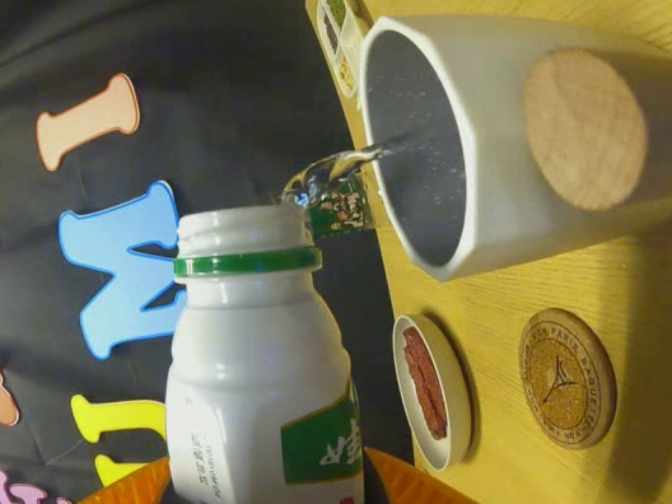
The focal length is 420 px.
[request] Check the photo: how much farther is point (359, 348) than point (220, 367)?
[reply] Point (359, 348) is more remote from the camera than point (220, 367) by 68.6cm.
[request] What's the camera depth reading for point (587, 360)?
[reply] Looking through the camera, point (587, 360) is about 15.7cm away.
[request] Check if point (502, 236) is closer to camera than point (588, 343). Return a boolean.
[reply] true
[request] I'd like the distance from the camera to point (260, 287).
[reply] The scene depth at point (260, 287) is 9.4cm.
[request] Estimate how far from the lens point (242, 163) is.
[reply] Relative to the camera, point (242, 163) sits at a depth of 78.6cm.
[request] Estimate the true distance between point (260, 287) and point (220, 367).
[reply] The Euclidean distance from point (260, 287) to point (220, 367) measures 2.3cm.
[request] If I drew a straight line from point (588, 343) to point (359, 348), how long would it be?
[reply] A straight line from point (588, 343) to point (359, 348) would be 64.3cm long.
